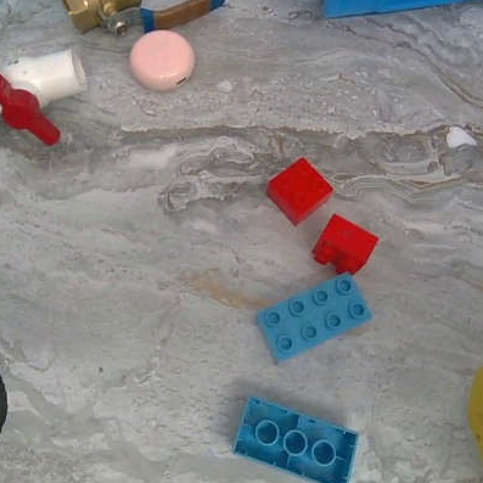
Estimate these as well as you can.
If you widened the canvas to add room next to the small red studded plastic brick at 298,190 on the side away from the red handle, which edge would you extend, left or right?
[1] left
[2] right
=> 2
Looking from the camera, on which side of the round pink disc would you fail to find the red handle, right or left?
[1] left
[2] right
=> 2
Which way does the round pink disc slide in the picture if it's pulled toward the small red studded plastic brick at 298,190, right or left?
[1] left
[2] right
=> 2
